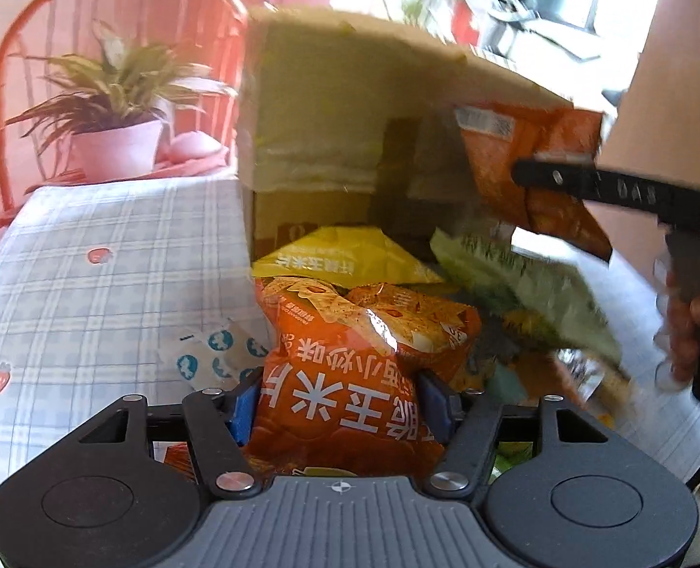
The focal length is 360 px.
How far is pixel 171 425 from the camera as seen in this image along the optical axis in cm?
8.2

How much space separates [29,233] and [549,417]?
0.475 m

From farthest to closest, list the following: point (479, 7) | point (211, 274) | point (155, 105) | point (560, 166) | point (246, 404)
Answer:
point (479, 7) > point (155, 105) > point (211, 274) > point (560, 166) > point (246, 404)

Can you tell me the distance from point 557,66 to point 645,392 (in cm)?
144.2

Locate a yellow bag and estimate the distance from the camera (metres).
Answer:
(338, 256), 0.223 metres

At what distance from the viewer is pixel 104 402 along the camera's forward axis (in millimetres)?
193

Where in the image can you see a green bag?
(519, 279)

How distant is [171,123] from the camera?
1.476 feet

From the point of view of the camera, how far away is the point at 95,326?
23.4 centimetres

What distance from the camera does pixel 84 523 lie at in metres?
0.038

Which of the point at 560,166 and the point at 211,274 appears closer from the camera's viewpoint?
the point at 560,166

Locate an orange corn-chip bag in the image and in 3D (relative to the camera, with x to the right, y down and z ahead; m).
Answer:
[348, 373], at (0.000, 0.030, 0.120)

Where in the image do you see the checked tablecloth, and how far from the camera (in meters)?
(106,261), 0.287 meters

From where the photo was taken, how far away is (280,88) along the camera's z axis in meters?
0.212

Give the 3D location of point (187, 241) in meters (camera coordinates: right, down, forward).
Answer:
(-0.159, -0.043, 0.331)

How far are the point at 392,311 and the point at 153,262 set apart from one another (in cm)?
25.1

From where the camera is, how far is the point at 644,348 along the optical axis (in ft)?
1.124

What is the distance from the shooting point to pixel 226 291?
292 mm

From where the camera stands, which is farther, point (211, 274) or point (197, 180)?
point (197, 180)

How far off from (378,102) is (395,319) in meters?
0.172

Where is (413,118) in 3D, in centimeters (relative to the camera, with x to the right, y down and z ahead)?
(4.9, -12.6, 25.3)
